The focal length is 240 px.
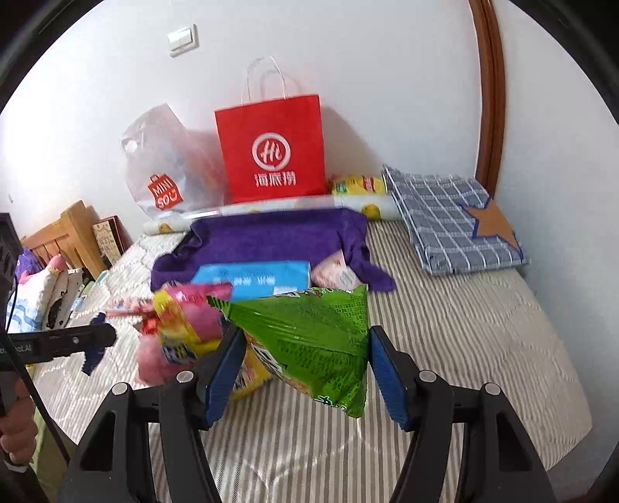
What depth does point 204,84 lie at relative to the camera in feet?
1.44

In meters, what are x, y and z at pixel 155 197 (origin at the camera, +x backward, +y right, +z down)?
(-0.513, -0.394, -0.186)

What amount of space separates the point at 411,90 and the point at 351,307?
24.16 inches

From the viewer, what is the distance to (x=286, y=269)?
0.29 m

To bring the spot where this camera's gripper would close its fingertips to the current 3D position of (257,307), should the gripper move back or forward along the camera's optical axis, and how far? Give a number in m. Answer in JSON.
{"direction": "back", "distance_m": 0.040}

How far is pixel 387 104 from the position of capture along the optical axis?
0.46m

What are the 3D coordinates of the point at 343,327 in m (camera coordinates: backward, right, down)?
(-0.100, 0.016, 0.025)

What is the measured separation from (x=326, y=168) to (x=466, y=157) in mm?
419

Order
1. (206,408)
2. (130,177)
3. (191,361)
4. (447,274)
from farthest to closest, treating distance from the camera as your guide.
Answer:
(130,177)
(447,274)
(191,361)
(206,408)

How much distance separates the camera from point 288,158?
47.5 cm

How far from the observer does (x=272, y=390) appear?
223mm

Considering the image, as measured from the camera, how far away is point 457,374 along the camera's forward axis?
209 mm

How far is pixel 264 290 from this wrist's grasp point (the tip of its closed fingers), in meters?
0.14

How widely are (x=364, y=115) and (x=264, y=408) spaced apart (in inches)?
24.53

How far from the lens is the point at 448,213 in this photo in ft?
1.39

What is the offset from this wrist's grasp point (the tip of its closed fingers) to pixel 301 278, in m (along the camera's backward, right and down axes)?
(-0.147, -0.006, -0.026)

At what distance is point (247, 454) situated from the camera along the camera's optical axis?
167mm

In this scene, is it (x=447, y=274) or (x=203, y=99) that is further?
(x=203, y=99)

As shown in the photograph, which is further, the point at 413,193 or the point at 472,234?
the point at 413,193

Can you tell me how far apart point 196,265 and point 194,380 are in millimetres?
383

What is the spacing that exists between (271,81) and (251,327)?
1.974 feet

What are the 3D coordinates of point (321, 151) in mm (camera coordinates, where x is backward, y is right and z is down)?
(-454, 32, -246)

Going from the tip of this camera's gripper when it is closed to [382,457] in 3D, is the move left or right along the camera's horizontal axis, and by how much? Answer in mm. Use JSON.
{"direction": "right", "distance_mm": 68}

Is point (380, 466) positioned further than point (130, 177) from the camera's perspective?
No

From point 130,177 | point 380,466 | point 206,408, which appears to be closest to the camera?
point 206,408

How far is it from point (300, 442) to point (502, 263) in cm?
42.6

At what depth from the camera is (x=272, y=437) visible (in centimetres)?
18.2
